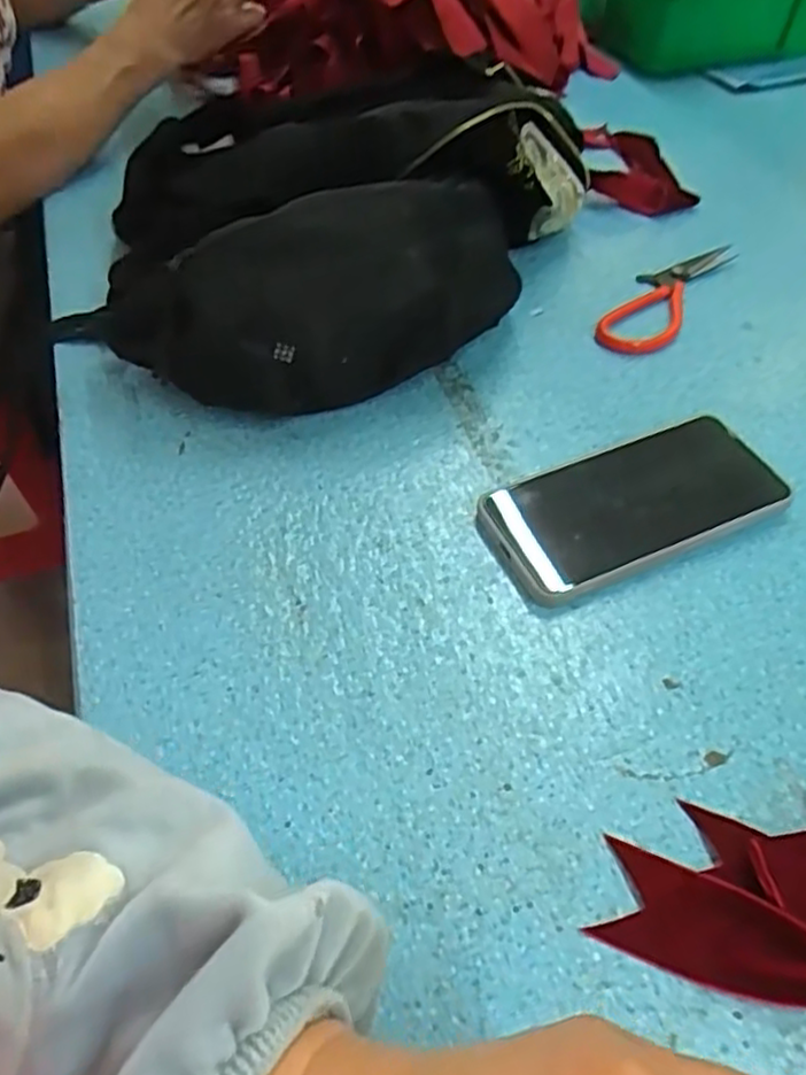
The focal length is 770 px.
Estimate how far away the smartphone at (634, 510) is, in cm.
42.5
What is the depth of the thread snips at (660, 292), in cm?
56.7
